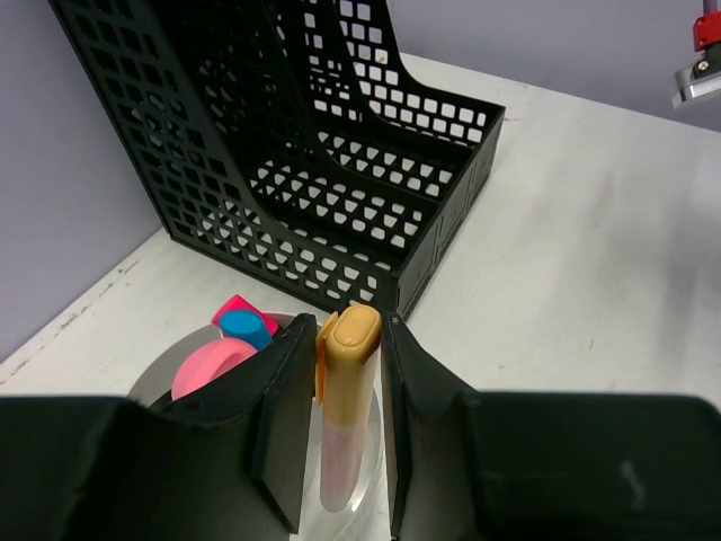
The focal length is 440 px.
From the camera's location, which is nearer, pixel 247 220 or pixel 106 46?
pixel 106 46

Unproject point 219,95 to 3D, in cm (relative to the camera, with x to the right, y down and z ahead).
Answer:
(-13.3, -16.6, 40.1)

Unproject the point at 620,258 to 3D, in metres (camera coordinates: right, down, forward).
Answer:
(0.250, -0.017, 0.425)

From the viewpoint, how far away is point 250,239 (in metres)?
0.370

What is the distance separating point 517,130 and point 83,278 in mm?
520

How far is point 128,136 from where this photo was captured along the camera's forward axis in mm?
348

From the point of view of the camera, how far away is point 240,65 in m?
0.355

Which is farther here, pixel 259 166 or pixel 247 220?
pixel 259 166

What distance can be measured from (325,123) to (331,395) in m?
0.473

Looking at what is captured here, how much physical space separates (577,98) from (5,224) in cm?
67.1

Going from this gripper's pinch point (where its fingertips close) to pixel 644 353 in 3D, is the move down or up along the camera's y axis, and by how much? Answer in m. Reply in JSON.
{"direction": "down", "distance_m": 0.047}

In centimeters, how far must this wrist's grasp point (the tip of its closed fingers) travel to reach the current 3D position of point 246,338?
9.8

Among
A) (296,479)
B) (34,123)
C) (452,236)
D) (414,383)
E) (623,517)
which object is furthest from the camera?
(452,236)

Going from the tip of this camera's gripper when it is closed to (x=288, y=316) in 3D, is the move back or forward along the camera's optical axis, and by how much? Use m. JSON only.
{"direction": "forward", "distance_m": 0.129}

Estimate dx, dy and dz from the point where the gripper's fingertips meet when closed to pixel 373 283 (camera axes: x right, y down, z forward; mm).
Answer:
(14, -10, 221)

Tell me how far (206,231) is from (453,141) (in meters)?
0.284

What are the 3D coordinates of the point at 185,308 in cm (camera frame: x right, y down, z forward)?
(-16.1, 2.9, 39.6)

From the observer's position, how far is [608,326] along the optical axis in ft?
1.237

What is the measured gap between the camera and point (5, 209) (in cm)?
32.4

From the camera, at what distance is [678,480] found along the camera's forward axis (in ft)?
0.098

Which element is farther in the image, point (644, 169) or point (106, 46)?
point (644, 169)

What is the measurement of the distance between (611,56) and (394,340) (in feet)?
2.211

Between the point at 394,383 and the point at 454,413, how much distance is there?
50 mm

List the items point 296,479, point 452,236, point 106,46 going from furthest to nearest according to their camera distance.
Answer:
point 452,236 → point 106,46 → point 296,479

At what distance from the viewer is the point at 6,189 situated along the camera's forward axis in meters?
0.320

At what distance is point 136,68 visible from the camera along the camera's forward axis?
283 millimetres

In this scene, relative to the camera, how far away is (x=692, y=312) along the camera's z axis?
384mm
